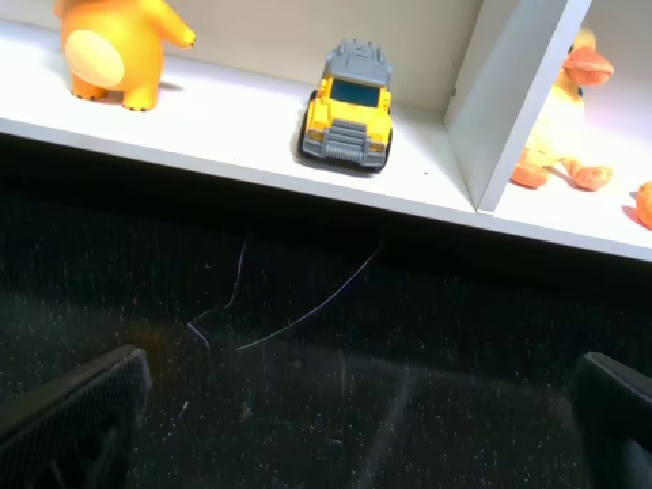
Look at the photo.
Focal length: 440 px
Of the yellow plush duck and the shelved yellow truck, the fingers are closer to the shelved yellow truck.
